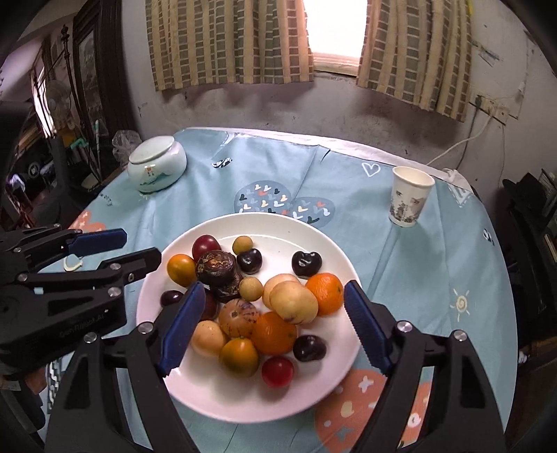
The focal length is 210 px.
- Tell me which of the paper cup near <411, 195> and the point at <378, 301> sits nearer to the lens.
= point at <378, 301>
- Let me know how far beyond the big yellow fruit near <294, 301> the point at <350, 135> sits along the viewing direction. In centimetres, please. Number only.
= 71.7
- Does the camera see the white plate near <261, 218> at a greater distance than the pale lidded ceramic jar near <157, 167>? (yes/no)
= no
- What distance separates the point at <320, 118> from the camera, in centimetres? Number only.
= 88.5
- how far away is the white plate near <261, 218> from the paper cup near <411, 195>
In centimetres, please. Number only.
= 22.3
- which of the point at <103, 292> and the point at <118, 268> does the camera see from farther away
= point at <118, 268>
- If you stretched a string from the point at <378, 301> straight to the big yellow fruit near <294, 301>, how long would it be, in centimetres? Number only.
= 12.8
